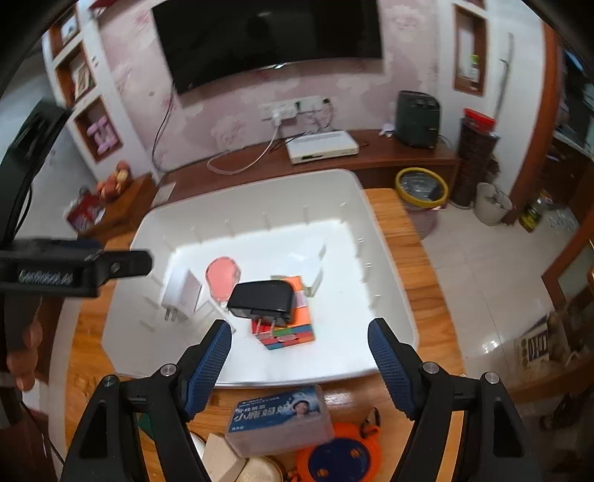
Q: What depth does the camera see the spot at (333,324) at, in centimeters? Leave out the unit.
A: 24.9
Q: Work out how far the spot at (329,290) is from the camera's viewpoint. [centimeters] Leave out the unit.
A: 27.5
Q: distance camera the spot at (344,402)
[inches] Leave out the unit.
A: 7.8
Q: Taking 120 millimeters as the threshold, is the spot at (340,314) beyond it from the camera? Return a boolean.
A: True
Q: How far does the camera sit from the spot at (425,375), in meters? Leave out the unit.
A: 0.068
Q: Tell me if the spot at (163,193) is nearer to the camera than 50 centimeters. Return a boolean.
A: False
